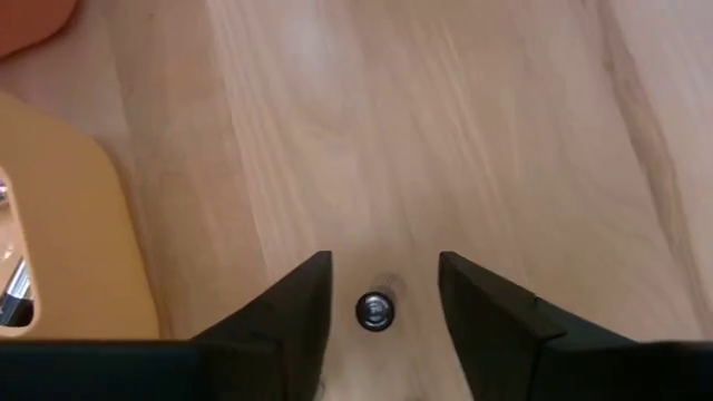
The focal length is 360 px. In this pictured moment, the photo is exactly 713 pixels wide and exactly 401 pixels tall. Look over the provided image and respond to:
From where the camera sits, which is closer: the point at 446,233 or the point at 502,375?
the point at 502,375

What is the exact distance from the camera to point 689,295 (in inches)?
4.50

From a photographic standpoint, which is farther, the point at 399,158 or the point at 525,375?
the point at 399,158

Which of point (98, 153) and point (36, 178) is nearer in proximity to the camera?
point (36, 178)

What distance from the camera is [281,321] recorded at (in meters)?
0.063

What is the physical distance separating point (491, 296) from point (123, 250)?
0.135 m

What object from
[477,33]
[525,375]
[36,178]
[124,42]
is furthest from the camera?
[124,42]

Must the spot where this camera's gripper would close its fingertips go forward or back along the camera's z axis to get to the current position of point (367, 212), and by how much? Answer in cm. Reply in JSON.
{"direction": "forward", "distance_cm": 2.4}

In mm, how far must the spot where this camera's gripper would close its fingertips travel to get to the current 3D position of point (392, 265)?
21

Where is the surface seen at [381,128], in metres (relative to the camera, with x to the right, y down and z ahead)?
(0.008, -0.028, 0.136)

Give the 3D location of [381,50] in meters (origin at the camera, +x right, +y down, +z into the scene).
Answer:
(0.008, -0.059, 0.138)

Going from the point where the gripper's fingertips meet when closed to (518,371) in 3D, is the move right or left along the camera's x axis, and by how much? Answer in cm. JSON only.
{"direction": "right", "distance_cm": 1.9}

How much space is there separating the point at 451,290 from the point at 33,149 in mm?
137

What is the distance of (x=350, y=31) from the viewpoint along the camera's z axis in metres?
0.141

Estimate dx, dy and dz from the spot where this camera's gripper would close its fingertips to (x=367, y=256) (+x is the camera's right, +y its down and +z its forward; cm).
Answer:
(-0.7, 0.0, 2.3)

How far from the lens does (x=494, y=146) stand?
0.128m

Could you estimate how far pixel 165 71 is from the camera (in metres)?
0.153

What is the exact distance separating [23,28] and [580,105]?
22.3 centimetres

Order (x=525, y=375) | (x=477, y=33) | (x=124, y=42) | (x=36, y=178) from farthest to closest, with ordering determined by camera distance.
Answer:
(x=124, y=42) > (x=477, y=33) > (x=36, y=178) > (x=525, y=375)

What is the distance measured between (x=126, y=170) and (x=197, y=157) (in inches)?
1.31

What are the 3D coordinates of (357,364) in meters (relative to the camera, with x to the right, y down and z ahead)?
(-0.001, 0.058, 0.130)

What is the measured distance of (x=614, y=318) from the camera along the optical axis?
11.7 cm

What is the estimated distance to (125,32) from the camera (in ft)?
0.516

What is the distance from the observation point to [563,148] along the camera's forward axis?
12.4cm

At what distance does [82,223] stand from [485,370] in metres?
0.134

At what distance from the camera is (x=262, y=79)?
0.476 ft
